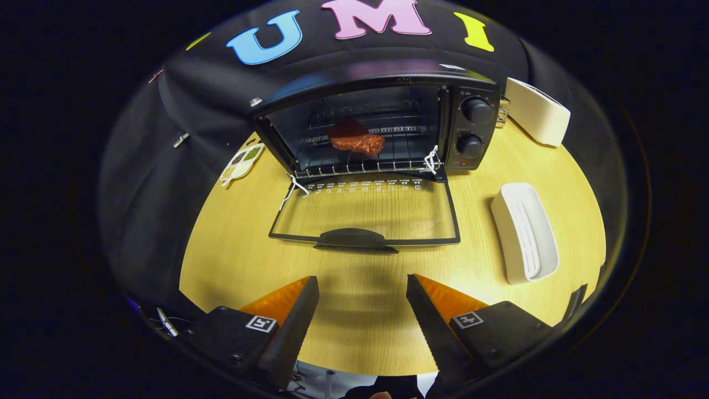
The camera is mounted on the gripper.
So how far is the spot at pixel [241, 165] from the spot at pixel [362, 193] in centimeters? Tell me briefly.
It comes to 41.5 cm.
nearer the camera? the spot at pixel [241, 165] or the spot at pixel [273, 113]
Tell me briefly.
The spot at pixel [273, 113] is closest.
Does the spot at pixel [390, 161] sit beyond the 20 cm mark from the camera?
yes
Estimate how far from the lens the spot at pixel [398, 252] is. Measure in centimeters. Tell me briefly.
22.7 cm or so.
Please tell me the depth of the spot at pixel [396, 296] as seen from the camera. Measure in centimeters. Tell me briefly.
Maybe 19.7 cm.
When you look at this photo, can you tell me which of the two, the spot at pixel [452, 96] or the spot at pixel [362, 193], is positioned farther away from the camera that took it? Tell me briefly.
It would be the spot at pixel [362, 193].
